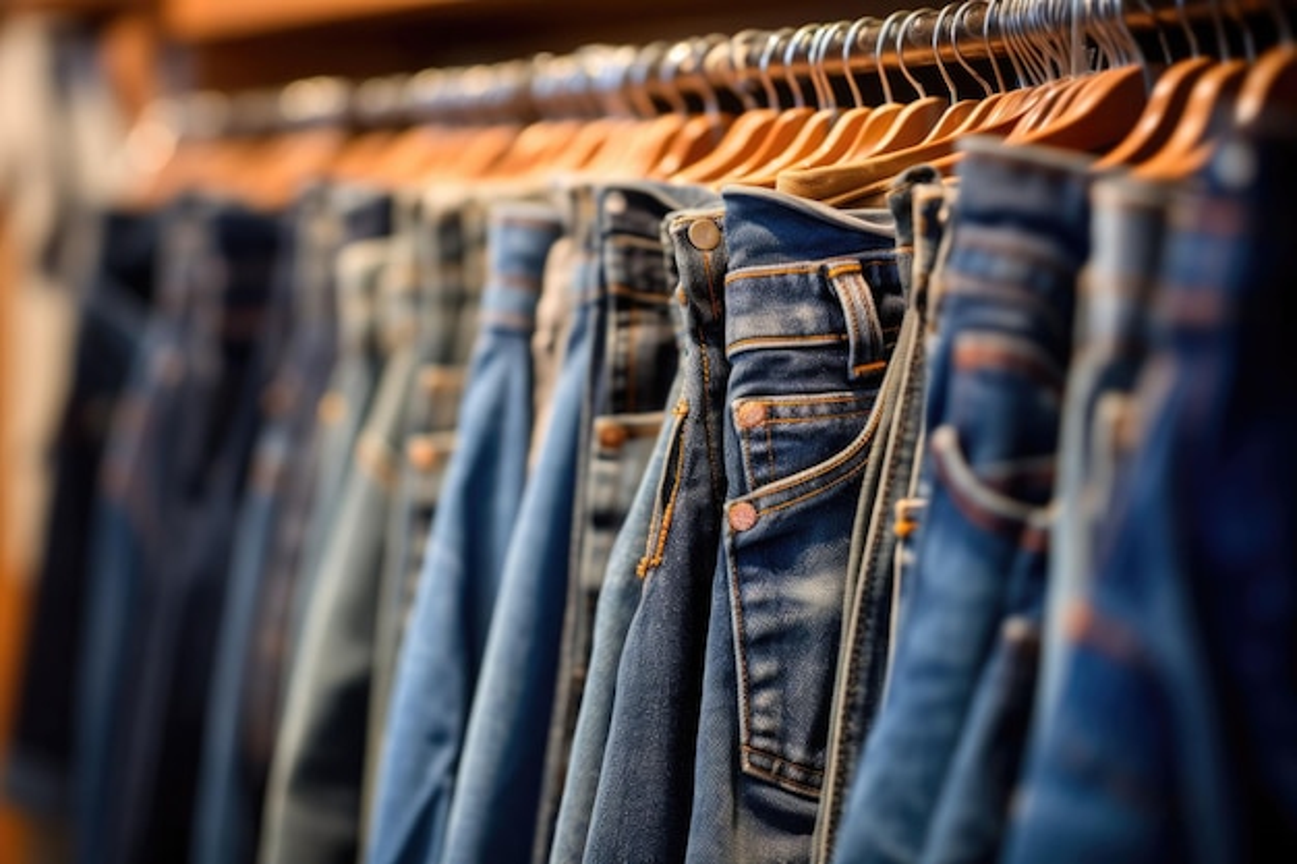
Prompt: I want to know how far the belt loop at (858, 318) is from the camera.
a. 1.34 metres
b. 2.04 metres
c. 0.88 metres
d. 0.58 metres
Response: c

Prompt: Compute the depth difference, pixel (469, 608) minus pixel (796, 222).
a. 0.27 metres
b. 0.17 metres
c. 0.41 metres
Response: b

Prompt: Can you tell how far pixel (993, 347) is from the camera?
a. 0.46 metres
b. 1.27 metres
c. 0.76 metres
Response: c

